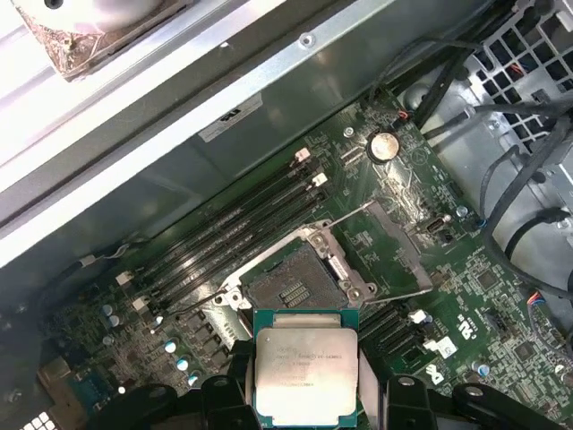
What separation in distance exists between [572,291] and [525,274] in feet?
0.111

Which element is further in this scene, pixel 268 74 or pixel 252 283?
pixel 252 283

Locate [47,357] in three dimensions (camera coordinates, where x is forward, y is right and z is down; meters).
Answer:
(0.233, -0.159, 0.092)

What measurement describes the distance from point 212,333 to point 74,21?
25.9 centimetres

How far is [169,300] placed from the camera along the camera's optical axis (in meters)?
0.253

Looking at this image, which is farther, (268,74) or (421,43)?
(421,43)

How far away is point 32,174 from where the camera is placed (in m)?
0.106

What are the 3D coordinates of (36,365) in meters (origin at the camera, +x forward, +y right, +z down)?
(0.204, -0.146, 0.085)

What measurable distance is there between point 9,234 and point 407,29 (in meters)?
0.199

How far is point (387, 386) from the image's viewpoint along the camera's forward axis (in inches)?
4.20

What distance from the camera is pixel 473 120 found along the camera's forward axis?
0.275 meters

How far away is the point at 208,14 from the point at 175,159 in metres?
0.196

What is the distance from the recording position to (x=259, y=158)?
0.809ft

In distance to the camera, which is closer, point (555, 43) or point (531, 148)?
point (555, 43)

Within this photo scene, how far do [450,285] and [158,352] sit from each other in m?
0.218

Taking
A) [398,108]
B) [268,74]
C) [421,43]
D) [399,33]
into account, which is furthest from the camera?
[398,108]

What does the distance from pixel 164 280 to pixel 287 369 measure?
0.470 ft

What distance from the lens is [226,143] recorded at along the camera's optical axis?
0.174 m

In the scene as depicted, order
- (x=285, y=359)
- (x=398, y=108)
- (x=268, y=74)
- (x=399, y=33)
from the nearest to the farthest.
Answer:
(x=268, y=74)
(x=285, y=359)
(x=399, y=33)
(x=398, y=108)

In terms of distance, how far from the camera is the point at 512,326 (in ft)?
0.845

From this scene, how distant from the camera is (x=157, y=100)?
107mm

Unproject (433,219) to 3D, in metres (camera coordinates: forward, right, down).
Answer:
(0.250, 0.105, 0.000)

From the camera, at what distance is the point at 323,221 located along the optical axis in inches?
10.07
